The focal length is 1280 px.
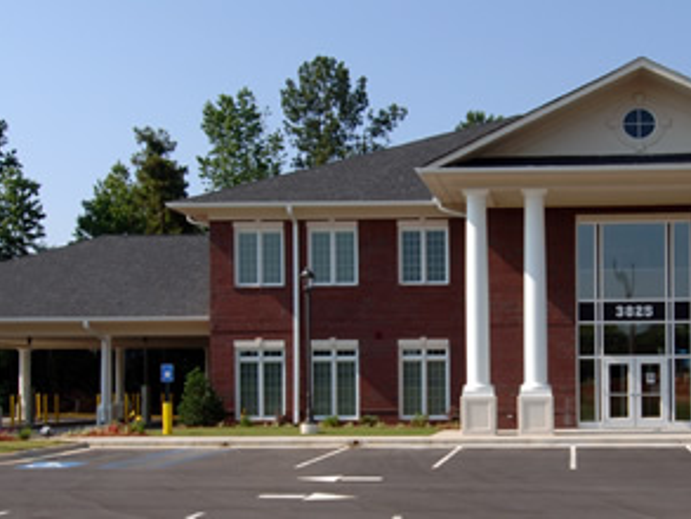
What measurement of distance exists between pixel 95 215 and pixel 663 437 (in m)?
46.7

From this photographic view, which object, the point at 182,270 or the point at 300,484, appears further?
the point at 182,270

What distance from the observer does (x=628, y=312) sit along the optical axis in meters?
30.3

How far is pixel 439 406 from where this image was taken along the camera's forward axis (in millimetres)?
32800

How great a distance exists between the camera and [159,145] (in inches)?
2763

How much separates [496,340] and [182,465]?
10.1 m

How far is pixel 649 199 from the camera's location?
96.5ft

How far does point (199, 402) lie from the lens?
33.1 meters

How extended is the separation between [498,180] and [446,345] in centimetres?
600

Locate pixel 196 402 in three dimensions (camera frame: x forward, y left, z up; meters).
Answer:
(33.08, 3.74, -3.62)

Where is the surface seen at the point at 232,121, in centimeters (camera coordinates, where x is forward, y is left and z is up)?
(7144, 617, 758)

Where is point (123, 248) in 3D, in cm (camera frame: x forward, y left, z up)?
(4085, 686, 33)

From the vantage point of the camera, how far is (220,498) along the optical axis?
1764 centimetres

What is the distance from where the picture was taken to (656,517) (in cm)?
1490

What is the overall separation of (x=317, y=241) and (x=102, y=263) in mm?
9102

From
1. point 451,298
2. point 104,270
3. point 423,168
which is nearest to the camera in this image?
point 423,168

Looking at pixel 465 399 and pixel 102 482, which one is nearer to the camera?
pixel 102 482

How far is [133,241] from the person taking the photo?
41.5 meters

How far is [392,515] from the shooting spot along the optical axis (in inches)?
614

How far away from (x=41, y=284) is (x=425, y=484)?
71.2 feet

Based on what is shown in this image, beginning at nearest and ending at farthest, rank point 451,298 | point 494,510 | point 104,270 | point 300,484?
point 494,510 → point 300,484 → point 451,298 → point 104,270

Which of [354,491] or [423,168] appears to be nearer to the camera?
[354,491]

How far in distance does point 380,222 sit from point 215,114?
4049cm
